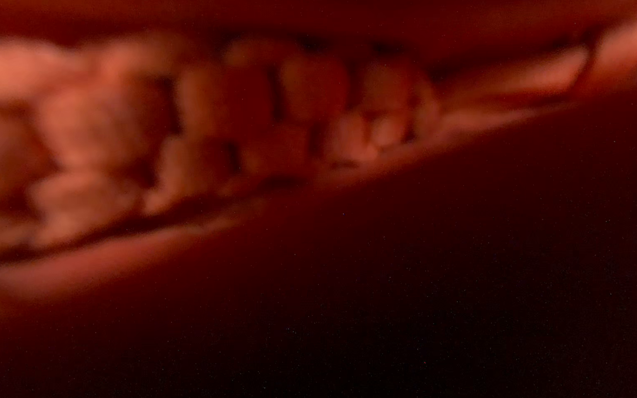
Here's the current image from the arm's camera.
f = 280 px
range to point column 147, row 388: 8 centimeters
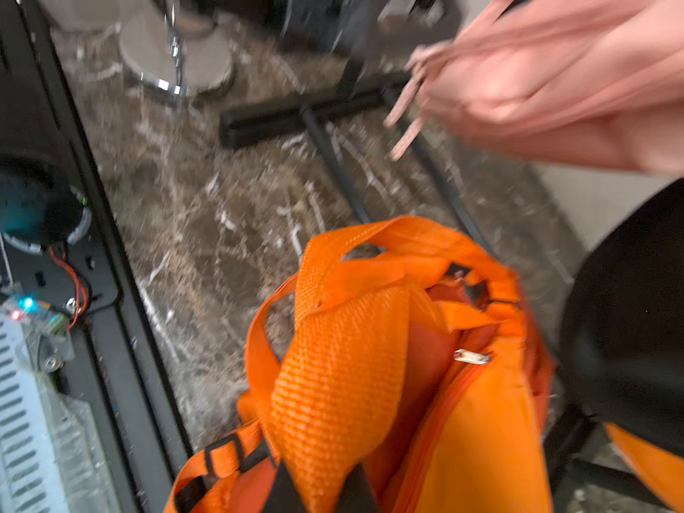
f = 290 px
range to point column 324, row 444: 7 centimeters
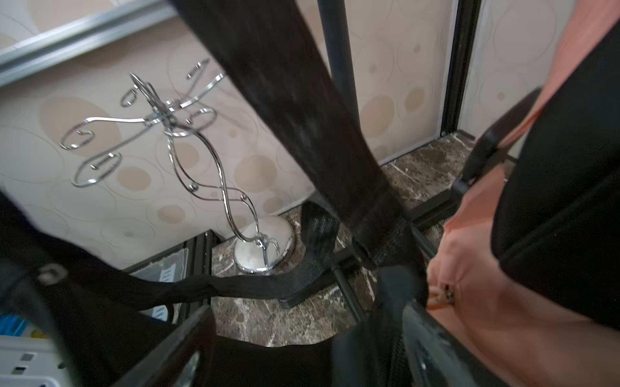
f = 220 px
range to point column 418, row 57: 50 centimeters
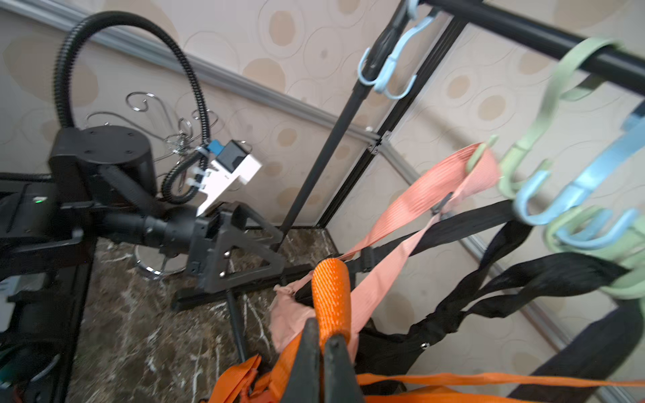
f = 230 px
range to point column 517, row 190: 22 centimeters
